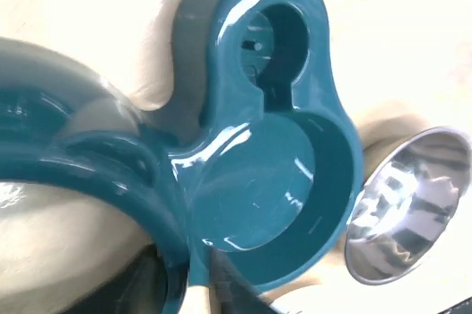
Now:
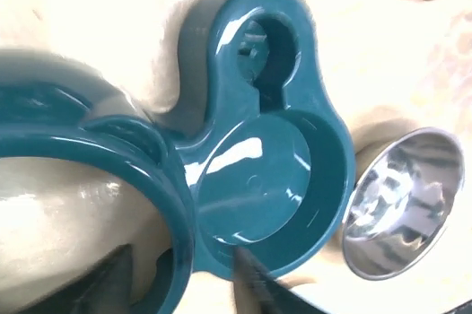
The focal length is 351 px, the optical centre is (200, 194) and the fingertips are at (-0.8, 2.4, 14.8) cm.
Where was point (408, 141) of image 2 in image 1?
[419, 140]
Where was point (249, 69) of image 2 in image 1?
[252, 64]
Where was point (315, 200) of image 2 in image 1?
[317, 205]
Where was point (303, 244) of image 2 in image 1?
[304, 251]
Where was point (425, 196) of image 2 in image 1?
[432, 198]
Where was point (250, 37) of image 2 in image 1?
[255, 29]
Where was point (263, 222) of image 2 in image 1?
[260, 227]
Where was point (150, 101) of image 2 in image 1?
[139, 96]
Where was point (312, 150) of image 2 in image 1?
[317, 152]
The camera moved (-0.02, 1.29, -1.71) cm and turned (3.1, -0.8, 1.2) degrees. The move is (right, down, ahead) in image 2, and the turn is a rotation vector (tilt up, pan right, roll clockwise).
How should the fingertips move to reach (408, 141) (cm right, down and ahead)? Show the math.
In image 1: (419, 140)
Lens distortion: small
With the camera's turn undone = (419, 140) rotated by (-3.1, 0.8, -1.2) degrees = (423, 154)
Shift in x = 423 - 408 = 15 px
Pixels from centre = 423 - 200 = 223 px
Depth = (focal length * move right - pixels from centre * move ahead) / shift = (351 * (-0.02) - 223 * (-1.71)) / 15 = (-7.02 - (-381.33)) / 15 = 374.31 / 15 = 25.0 cm
Right of the camera ~ 15.0 cm
Down from the camera ~ -3.8 cm
From the fingertips = (right, down, depth) - fingertips = (15.0, -3.8, 25.0) - (-0.8, 2.4, 14.8) = (15.8, -6.2, 10.2) cm
Between the fingers? no
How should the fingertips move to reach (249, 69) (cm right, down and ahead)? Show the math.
In image 1: (252, 64)
Lens distortion: small
With the camera's turn undone = (252, 64) rotated by (-3.1, 0.8, -1.2) degrees = (254, 84)
Shift in y = 84 - 69 = 15 px
Pixels from centre = 84 - 194 = -110 px
Depth = (focal length * move down - pixels from centre * move ahead) / shift = (351 * 1.29 - (-110) * (-1.71)) / 15 = (452.79 - 188.1) / 15 = 264.69 / 15 = 17.6 cm
Right of the camera = (x - centre x) * depth / focal length = (249 - 200) * 17.6 / 351 = 2.5 cm
Down from the camera = (y - centre y) * depth / focal length = (69 - 194) * 17.6 / 351 = -6.3 cm
From the fingertips = (right, down, depth) - fingertips = (2.5, -6.3, 17.6) - (-0.8, 2.4, 14.8) = (3.3, -8.7, 2.8) cm
Between the fingers? no
